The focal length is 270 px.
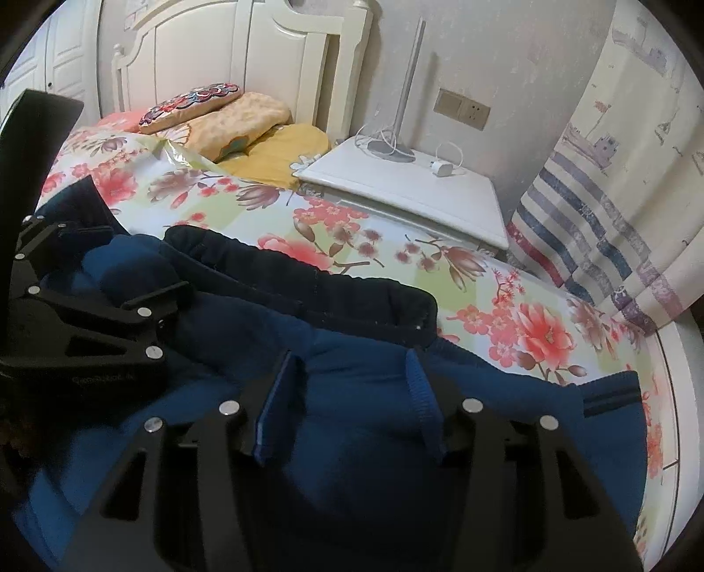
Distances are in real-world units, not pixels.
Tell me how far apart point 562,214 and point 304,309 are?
0.65m

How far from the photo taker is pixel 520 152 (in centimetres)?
69.1

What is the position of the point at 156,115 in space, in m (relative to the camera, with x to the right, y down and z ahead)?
(-0.593, -0.524, 0.533)

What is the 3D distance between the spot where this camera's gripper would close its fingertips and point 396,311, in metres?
0.05

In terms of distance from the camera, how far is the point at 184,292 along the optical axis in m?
0.13

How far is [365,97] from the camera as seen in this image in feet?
2.43

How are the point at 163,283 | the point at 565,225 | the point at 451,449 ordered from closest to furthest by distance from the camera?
the point at 451,449 < the point at 163,283 < the point at 565,225

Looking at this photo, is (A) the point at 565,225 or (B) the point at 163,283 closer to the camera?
(B) the point at 163,283

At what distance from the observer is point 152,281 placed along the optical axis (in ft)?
0.41

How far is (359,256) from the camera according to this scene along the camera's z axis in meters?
0.22

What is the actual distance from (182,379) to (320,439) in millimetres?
62

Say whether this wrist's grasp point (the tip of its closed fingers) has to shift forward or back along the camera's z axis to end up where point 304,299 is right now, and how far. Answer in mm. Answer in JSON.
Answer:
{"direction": "forward", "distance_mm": 34}

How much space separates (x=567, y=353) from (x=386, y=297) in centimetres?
19.0

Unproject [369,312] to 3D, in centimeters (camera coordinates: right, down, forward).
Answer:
(1.0, 1.4, 16.2)

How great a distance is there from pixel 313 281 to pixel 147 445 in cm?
13.6

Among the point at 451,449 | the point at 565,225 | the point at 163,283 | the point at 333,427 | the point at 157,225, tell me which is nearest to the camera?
the point at 451,449

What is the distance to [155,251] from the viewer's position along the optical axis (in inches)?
5.48

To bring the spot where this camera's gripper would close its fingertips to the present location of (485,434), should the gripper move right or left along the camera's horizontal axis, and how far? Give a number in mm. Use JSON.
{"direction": "right", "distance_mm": 34}

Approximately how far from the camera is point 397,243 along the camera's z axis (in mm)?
240

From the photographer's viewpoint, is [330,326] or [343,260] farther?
[343,260]

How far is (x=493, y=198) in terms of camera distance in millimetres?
691

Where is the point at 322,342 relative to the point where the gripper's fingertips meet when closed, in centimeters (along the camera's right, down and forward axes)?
(-1.5, -1.3, -0.7)

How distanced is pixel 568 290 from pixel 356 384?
57.5 cm

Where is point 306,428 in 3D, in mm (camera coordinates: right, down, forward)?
(-17, 51, 90)

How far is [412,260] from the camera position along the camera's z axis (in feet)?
0.75

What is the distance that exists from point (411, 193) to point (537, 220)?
323 millimetres
